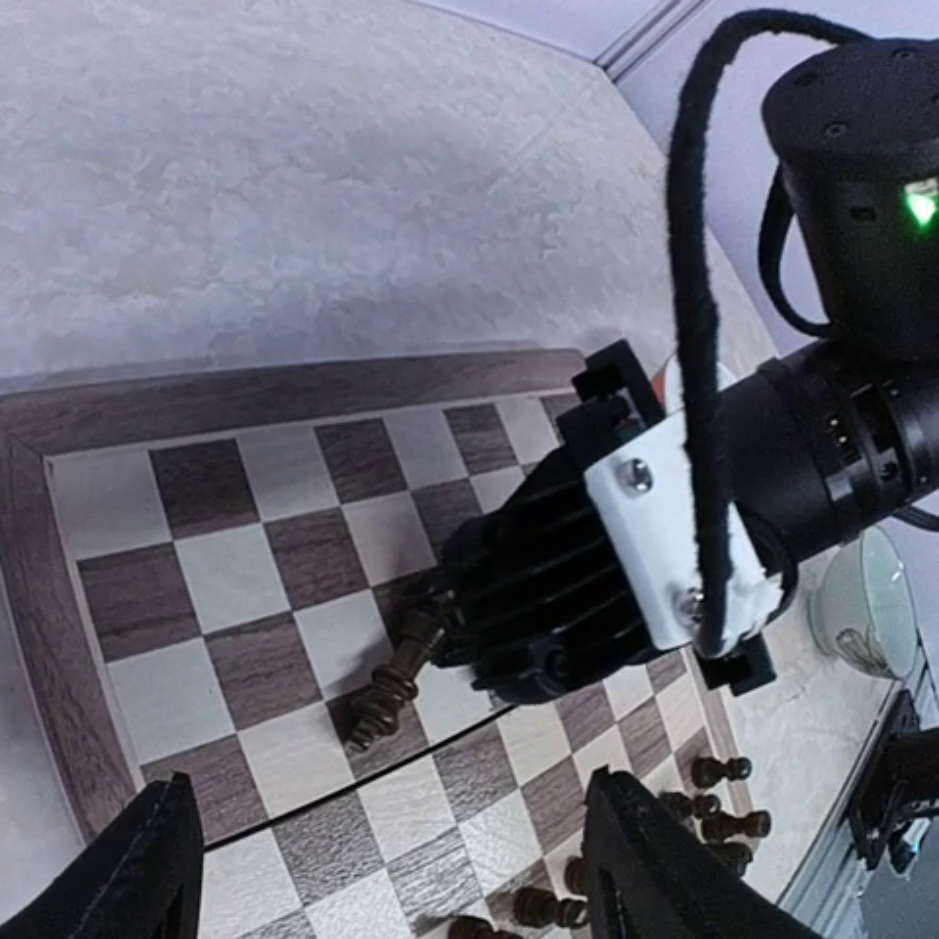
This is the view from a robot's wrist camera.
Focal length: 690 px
fingertip advance needed to reach the dark pawn at (538, 908) - 2.2 in
EE-frame vertical error the dark pawn at (538, 908) - down by 5.7 in
the white bowl at (863, 625) range from camera - 14.9 in
